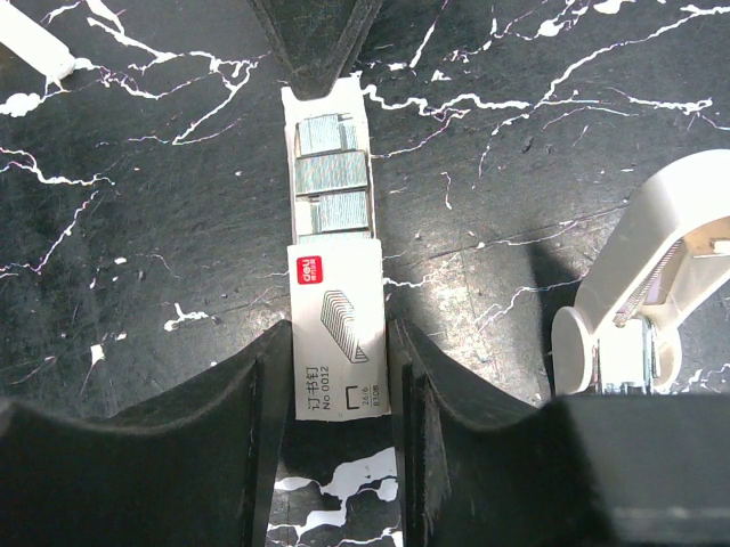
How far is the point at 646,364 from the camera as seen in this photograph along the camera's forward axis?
129 mm

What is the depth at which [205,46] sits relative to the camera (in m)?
0.162

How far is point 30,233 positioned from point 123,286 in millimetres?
41

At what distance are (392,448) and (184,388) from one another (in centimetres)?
8.7

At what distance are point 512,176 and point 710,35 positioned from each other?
0.272ft

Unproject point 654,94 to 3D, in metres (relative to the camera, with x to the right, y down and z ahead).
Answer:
(0.099, -0.063, 0.153)

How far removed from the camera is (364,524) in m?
0.151

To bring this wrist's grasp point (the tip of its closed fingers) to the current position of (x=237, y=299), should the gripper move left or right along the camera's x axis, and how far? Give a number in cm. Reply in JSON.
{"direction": "left", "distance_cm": 3.7}

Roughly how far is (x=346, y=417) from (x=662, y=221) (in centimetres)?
9.6

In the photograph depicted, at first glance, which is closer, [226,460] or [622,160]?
[226,460]

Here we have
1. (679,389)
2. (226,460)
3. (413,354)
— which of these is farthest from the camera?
(679,389)

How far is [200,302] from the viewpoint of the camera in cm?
15.8

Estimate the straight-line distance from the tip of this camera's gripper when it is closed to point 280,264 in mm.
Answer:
31

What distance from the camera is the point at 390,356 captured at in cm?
13.9

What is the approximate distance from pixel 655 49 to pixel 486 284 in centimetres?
10.0

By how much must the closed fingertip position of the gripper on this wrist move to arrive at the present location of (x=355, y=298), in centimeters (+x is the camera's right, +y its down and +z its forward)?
(0.5, -1.1, -1.4)

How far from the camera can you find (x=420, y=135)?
15.6cm

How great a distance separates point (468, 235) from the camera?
0.154 metres

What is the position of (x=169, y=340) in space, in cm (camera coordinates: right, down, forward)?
(-6.9, 2.2, 15.8)

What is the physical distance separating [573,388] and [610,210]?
0.062 m

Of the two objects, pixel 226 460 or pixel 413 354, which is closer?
pixel 226 460

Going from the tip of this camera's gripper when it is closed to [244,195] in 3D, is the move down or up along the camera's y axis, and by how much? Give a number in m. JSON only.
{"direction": "up", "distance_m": 0.046}

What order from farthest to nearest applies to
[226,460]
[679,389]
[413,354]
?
[679,389]
[413,354]
[226,460]

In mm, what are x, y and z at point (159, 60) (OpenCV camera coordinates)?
(-76, -79, 162)

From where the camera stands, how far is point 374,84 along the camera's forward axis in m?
0.158

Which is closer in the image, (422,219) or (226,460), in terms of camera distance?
(226,460)

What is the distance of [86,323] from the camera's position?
0.523ft
